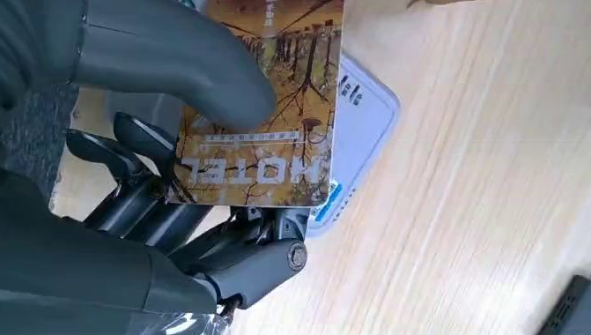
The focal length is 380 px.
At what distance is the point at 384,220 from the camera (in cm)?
23.7

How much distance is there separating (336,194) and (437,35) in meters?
0.107

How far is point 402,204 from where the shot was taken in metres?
0.241

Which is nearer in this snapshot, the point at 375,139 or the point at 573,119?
the point at 375,139

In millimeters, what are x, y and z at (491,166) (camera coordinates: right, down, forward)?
(134, -1, 269)

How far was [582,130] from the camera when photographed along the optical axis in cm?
30.0

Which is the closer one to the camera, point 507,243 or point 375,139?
point 375,139

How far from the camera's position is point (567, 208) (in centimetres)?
32.2

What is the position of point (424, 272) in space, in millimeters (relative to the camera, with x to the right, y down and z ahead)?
(89, 73, 269)

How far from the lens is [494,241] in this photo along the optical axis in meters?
0.296

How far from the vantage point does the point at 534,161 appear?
28.7 cm

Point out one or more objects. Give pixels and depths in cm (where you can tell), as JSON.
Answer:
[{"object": "card", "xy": [299, 116]}, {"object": "sensor", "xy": [353, 116], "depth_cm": 19.6}]

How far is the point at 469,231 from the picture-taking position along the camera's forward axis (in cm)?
27.9

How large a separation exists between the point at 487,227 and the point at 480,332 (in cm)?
10.1

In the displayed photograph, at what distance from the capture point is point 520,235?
0.307 metres

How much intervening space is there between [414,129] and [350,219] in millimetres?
65

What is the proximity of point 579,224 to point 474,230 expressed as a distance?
4.95 inches
